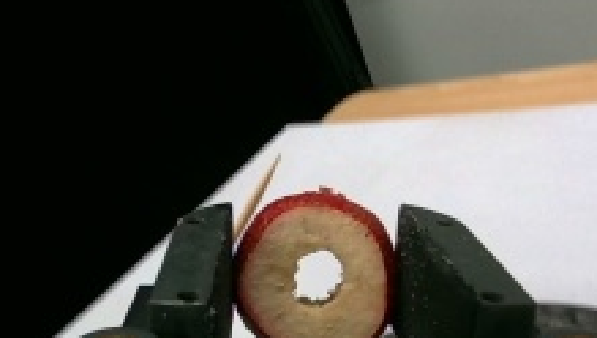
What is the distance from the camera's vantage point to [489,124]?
0.46 meters

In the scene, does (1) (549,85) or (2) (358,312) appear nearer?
(2) (358,312)

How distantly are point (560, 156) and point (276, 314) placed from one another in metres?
0.32

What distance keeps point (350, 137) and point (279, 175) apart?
0.08 m

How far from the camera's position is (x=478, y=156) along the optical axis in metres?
0.42

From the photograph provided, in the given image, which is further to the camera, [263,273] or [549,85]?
[549,85]

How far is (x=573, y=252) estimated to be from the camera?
298mm

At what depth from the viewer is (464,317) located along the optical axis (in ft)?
0.26

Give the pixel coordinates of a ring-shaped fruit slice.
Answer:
[317,276]

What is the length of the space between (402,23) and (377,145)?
1.47m

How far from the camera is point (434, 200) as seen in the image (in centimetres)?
40.3

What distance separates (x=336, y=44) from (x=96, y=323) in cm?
132.4

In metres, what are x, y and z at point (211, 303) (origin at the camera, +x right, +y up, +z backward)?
(-0.012, -0.018, -0.077)

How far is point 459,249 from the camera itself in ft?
0.29

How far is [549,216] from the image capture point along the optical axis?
331 millimetres

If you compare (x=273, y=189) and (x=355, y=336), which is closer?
(x=355, y=336)

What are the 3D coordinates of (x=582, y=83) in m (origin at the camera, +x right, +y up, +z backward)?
(0.214, 0.064, -0.466)

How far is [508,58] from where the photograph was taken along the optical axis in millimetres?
1752
